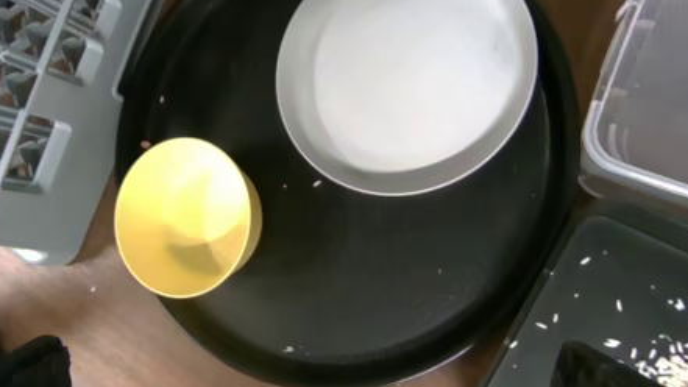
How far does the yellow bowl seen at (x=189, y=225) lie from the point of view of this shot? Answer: 42.8 centimeters
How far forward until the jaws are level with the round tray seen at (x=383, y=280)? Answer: 23.6 centimeters
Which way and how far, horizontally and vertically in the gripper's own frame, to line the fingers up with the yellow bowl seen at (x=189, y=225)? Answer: 10.2 centimeters to the left and 14.1 centimeters down
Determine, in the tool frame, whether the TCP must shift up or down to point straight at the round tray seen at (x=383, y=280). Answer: down
